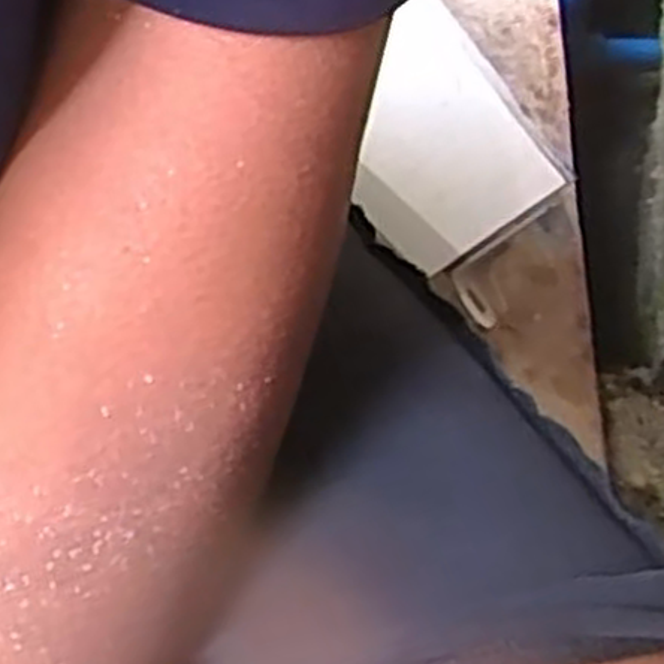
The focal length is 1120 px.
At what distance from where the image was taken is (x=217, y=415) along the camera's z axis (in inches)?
9.53

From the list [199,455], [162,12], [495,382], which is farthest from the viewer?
[495,382]

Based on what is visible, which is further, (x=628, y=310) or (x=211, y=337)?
(x=628, y=310)

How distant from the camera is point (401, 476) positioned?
0.284m

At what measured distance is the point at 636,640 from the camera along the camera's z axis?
0.845 feet

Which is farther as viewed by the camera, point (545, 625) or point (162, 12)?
point (545, 625)

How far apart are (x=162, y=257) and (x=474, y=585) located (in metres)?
0.105

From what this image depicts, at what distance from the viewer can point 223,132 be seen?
0.225 m

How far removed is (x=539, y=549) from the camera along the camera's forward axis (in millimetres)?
275

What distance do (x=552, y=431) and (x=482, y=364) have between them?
28mm

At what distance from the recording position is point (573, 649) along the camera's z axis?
25.2 cm

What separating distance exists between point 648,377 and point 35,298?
404 millimetres

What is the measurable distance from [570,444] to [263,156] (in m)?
0.134

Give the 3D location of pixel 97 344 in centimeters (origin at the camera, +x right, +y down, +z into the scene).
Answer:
(-4.9, 0.3, 23.5)

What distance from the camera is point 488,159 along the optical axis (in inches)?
20.80

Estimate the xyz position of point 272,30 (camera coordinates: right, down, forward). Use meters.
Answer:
(-0.012, -0.060, 0.219)

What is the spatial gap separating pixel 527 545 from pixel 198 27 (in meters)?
0.145

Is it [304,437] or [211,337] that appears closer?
[211,337]

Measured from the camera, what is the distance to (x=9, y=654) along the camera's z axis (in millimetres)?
250

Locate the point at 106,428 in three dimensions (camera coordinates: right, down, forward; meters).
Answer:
(-0.048, 0.020, 0.238)

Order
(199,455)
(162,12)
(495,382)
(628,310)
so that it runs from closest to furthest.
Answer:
(162,12), (199,455), (495,382), (628,310)

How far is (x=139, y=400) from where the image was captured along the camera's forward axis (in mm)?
237
